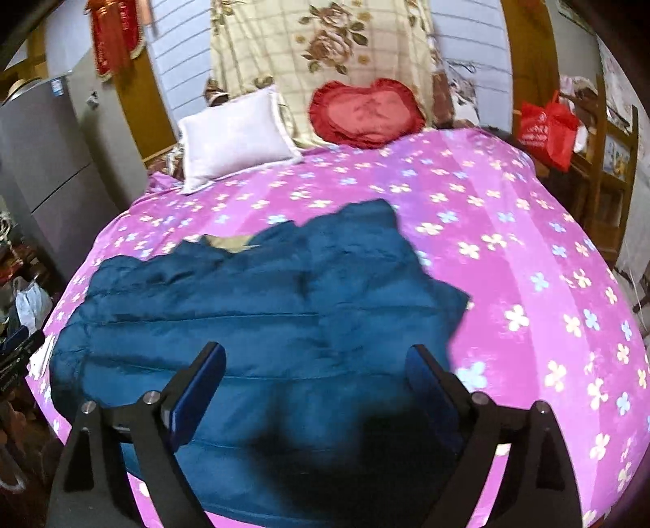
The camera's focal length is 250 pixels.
* **farther of pixel x=440, y=102 and pixel x=181, y=165:** pixel x=181, y=165
* **pixel x=209, y=363 camera distance:** 4 in
* **pixel x=270, y=74 range from camera:** 29 in
* **camera range to pixel x=376, y=284:** 7 in
* **pixel x=455, y=130 distance from pixel x=376, y=284:** 36 in
* **pixel x=455, y=130 depth estimate:** 28 in
